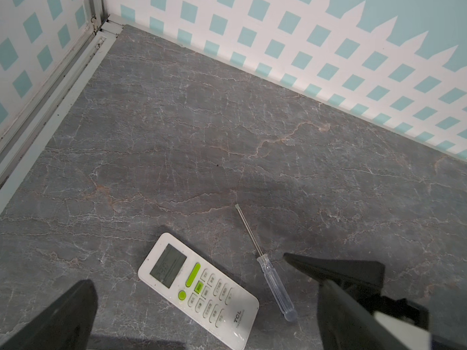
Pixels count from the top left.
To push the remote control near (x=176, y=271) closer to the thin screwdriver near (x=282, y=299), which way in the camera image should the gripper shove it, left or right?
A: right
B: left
A: right

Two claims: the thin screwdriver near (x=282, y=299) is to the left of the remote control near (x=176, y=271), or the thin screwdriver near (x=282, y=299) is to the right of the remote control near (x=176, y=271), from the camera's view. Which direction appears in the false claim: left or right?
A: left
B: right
A: left

